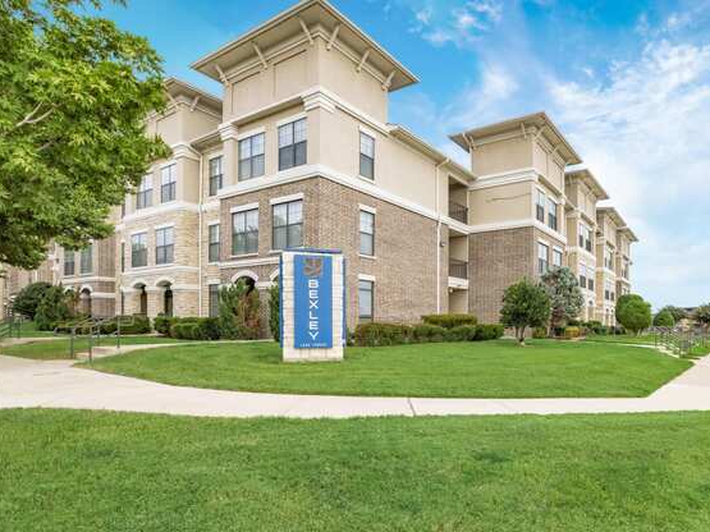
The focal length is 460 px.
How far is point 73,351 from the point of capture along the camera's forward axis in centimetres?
1380

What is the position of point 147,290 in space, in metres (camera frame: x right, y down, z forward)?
(-11.05, 1.33, 24.95)

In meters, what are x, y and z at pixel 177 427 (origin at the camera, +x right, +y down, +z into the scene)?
(-2.11, 1.93, 5.55)

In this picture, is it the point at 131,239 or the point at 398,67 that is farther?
the point at 131,239

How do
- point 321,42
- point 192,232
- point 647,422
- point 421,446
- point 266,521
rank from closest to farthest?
1. point 266,521
2. point 421,446
3. point 647,422
4. point 321,42
5. point 192,232

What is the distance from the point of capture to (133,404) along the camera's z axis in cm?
690

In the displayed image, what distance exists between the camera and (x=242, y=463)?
4.30 metres

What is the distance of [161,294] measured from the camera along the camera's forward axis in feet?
81.0

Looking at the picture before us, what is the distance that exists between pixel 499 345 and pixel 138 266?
19624 millimetres

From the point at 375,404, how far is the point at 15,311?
114 ft

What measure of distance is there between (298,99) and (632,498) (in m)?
17.3

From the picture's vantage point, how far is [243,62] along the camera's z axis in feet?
66.1

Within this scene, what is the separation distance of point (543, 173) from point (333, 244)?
50.5ft

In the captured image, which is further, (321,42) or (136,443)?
(321,42)

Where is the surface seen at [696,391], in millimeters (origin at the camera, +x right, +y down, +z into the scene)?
(6709, 2472, 8842)

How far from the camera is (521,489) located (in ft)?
12.3

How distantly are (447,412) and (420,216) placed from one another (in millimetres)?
17486

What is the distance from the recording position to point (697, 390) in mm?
9002

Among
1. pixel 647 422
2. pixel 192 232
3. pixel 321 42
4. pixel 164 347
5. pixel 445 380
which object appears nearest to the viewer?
pixel 647 422

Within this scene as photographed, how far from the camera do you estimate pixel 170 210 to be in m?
24.0

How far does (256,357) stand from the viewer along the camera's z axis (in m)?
12.2

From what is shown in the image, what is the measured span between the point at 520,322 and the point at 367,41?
1305 centimetres

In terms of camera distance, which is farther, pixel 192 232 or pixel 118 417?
pixel 192 232
